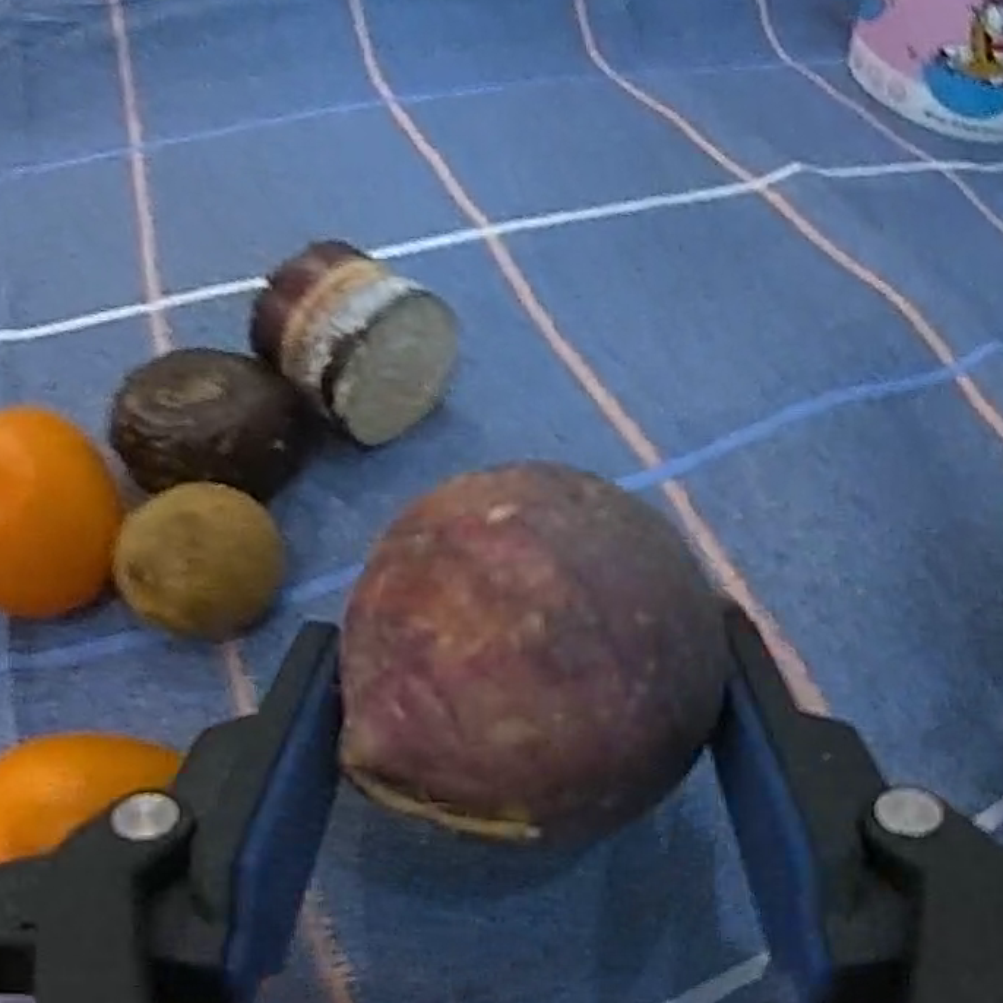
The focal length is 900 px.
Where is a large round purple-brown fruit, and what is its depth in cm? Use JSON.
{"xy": [531, 646], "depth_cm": 9.0}
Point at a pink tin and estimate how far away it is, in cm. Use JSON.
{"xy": [970, 6], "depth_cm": 28.4}
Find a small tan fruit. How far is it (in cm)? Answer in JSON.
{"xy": [198, 562], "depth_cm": 13.7}
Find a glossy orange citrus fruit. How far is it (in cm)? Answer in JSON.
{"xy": [27, 502], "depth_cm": 13.3}
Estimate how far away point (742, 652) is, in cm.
10.7
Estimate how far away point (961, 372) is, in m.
0.205
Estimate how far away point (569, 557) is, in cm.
9.5
